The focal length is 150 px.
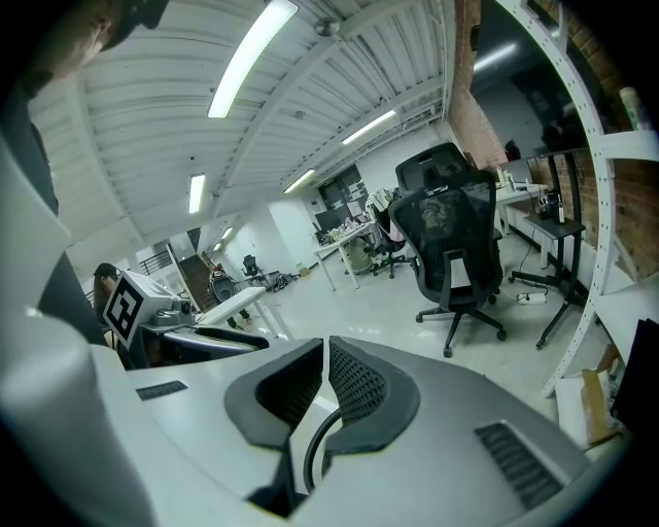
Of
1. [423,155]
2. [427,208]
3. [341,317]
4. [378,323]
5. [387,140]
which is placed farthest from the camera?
[387,140]

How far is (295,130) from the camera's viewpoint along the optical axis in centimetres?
233.4

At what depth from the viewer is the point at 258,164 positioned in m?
2.89

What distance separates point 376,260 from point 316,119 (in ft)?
9.19

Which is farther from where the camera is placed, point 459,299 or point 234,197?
point 234,197

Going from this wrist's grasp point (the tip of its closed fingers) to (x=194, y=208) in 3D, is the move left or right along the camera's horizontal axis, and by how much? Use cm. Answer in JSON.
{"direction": "left", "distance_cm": 252.4}

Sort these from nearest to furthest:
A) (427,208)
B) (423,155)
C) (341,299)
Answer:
(423,155) < (427,208) < (341,299)

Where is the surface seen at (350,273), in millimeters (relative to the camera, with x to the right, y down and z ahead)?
(346, 184, 2288)

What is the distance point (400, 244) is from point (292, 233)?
3.39 m

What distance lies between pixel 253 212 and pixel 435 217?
511.7cm

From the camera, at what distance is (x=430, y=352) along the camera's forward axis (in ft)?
2.89

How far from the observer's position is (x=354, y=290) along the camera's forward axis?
2.34m

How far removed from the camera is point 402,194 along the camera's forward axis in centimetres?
70.6

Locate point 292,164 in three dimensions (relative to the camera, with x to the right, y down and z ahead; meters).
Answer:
(-0.892, -2.524, 3.644)

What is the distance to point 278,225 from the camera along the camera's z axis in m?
4.42

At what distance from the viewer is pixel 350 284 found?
2.60 meters

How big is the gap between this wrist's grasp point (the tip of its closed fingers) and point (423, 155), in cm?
80.4

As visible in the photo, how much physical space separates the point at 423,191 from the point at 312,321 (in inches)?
74.82

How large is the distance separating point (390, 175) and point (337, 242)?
3.44 m

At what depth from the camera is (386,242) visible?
6.946ft

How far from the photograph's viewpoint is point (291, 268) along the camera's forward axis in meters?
4.74

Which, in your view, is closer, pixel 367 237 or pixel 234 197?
pixel 367 237

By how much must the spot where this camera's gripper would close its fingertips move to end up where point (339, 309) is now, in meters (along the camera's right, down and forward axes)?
(0.167, 0.591, 1.909)

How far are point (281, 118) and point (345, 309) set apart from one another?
9.904ft

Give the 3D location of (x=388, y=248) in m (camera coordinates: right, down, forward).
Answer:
(0.880, -0.177, 2.146)

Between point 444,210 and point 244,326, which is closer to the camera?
point 444,210

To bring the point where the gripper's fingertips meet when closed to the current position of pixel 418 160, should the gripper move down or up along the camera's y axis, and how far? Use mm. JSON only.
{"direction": "up", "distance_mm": 504}
